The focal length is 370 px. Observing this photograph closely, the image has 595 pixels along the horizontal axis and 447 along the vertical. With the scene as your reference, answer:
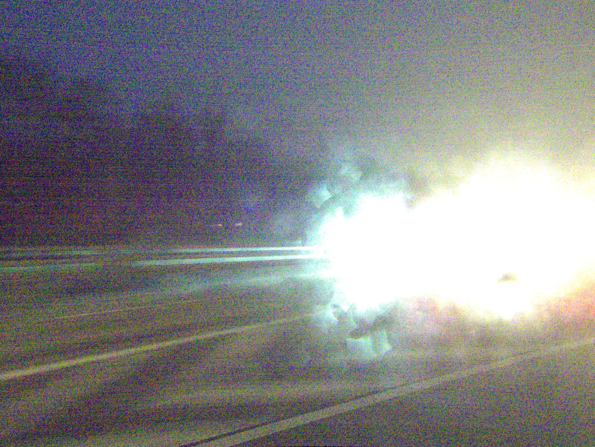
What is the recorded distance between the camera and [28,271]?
1144 centimetres

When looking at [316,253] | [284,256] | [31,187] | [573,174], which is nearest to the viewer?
[573,174]

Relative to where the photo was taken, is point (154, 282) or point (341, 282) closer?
point (341, 282)

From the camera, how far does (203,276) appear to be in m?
15.0

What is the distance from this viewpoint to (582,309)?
6358 millimetres

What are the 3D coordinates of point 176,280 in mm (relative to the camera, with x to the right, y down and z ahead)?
(-4584, 2084, 14203)

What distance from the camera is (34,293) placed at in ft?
37.0

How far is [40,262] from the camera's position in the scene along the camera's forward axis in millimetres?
11712

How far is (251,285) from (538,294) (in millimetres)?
8198

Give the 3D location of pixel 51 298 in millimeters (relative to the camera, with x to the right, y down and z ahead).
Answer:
(-6587, 1940, 10191)

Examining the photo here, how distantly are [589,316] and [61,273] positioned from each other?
13.8 meters

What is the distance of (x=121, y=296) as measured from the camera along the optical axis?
10.5 metres

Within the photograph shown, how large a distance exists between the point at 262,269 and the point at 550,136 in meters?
12.6

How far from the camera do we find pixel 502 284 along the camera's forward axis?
34.3 feet

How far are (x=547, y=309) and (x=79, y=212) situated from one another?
35495 millimetres

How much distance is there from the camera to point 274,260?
17.8 metres

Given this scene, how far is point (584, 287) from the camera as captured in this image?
8946 millimetres

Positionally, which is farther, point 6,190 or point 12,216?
point 6,190

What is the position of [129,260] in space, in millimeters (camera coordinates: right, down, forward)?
(-6027, 1269, 13522)

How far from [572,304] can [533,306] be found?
960 millimetres

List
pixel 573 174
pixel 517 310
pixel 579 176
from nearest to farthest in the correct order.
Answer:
1. pixel 517 310
2. pixel 573 174
3. pixel 579 176

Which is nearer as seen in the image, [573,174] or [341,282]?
[573,174]

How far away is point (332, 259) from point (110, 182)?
32.5 meters
